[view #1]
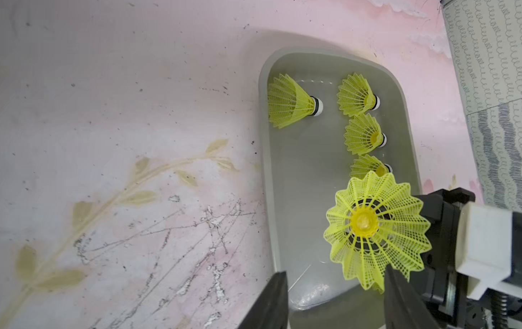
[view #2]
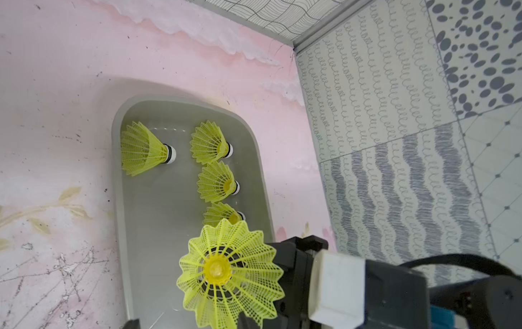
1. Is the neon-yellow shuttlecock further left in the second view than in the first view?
yes
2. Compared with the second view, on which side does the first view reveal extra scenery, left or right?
left
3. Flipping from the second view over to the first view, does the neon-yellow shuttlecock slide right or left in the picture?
right
